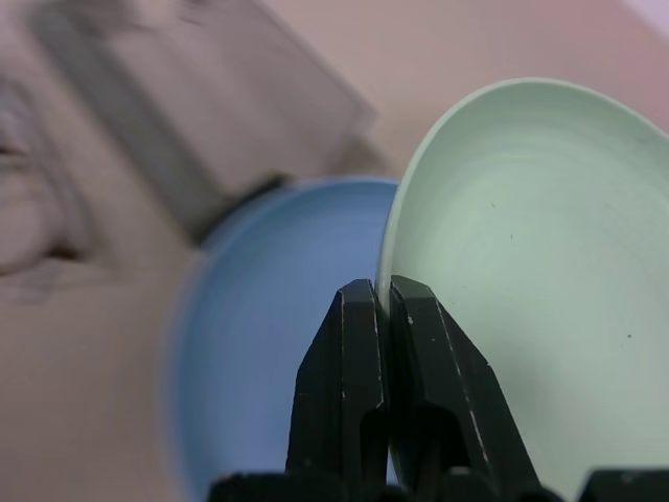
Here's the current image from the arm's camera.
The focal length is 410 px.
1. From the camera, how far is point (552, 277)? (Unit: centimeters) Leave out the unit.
14.6
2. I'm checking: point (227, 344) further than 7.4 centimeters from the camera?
Yes.
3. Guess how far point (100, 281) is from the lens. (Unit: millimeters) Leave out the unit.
162
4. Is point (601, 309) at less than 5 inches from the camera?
No.
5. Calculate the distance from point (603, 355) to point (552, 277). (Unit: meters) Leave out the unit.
0.033
